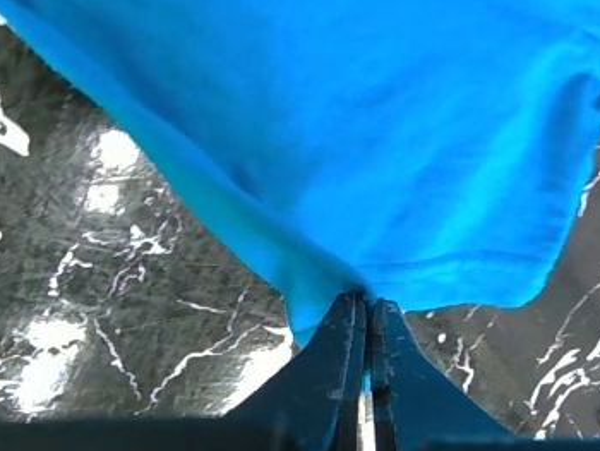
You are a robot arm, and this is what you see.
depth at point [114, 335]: 19.9 cm.
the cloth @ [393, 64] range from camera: 17.6 cm.
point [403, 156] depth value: 19.1 cm.
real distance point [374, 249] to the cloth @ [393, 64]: 5.8 cm.
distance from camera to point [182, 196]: 17.3 cm.
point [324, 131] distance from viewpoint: 18.0 cm.
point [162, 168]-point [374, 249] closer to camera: Point [162, 168].
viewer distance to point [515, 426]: 30.2 cm.
